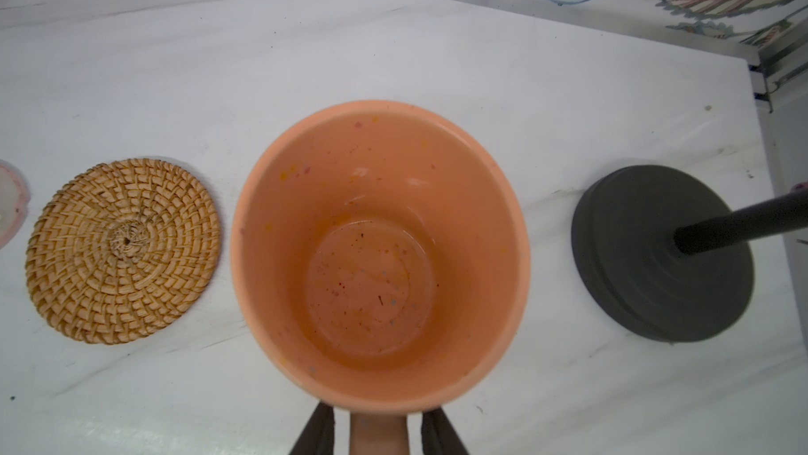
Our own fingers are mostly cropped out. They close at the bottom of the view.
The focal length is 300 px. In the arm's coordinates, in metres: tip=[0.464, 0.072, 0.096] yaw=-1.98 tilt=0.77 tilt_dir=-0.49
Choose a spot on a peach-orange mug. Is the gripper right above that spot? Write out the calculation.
Peach-orange mug: at (378, 251)
Spot straight below the gripper: (378, 422)
Offset right in the picture ≈ 0.004 m
Offset up in the picture ≈ 0.071 m
Picture right, in the arm's axes = (cos(yaw), sin(yaw)) = (cos(-1.98), sin(-1.98)) = (-0.398, -0.917)
Picture up, in the arm's axes = (-sin(yaw), cos(yaw)) = (0.917, -0.398)
Move = offset right × picture right + offset up × picture up = 0.004 × (-0.398, -0.917) + 0.071 × (0.917, -0.398) = (0.064, -0.032) m
Target = tip + move = (0.464, 0.072) + (0.064, -0.032) = (0.528, 0.040) m
Distance to move = √(0.064² + (-0.032)²) = 0.072 m
Lined up (within 0.02 m)? 0.072 ≥ 0.02, so no
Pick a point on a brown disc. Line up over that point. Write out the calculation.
Brown disc: at (124, 243)
Spot straight below the gripper: (378, 422)
Offset right in the picture ≈ -0.148 m
Offset up in the picture ≈ 0.077 m
Picture right, in the arm's axes = (cos(yaw), sin(yaw)) = (cos(-1.98), sin(-1.98)) = (-0.398, -0.917)
Picture up, in the arm's axes = (-sin(yaw), cos(yaw)) = (0.917, -0.398)
Move = offset right × picture right + offset up × picture up = -0.148 × (-0.398, -0.917) + 0.077 × (0.917, -0.398) = (0.130, 0.105) m
Target = tip + move = (0.464, 0.072) + (0.130, 0.105) = (0.594, 0.177) m
Distance to move = √(0.130² + 0.105²) = 0.167 m
Lined up before moving (within 0.02 m)? 0.167 ≥ 0.02, so no
